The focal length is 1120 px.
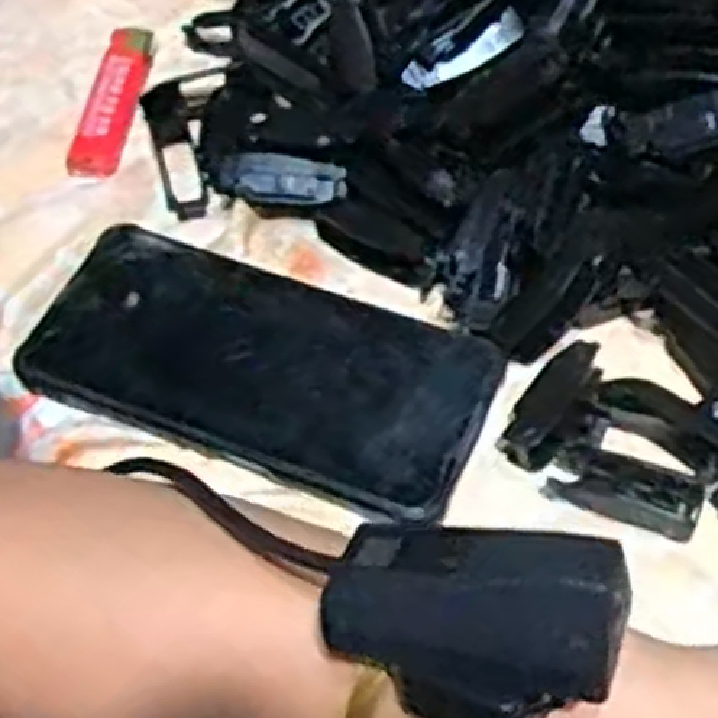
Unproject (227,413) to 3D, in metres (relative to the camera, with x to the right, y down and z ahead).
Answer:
(-0.046, 0.019, 0.395)

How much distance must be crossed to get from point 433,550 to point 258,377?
15.2cm

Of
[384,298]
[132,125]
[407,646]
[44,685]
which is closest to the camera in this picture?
[407,646]

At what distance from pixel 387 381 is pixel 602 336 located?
0.078 meters

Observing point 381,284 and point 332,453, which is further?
point 381,284

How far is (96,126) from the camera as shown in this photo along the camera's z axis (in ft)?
1.541

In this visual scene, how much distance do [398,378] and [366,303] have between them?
1.42 inches

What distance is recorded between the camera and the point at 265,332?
1.350ft

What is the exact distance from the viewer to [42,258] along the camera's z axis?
1.443ft

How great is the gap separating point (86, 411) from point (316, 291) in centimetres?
9.4

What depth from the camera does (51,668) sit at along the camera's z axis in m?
0.305

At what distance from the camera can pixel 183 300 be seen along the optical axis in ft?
1.374

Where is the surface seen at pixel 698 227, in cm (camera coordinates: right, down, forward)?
(11.8, -4.6, 38.8)

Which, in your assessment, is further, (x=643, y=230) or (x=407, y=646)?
(x=643, y=230)

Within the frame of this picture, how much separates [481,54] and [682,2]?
0.075 metres

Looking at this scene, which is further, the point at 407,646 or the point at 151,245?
the point at 151,245

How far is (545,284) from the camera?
1.287ft

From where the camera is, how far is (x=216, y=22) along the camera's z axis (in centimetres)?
50.1

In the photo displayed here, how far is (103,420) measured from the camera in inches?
15.53

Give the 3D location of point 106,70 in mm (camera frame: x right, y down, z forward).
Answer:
(-109, -125, 488)

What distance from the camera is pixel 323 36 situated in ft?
1.512

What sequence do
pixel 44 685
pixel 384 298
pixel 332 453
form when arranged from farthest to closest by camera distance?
pixel 384 298 > pixel 332 453 > pixel 44 685

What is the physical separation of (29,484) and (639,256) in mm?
217
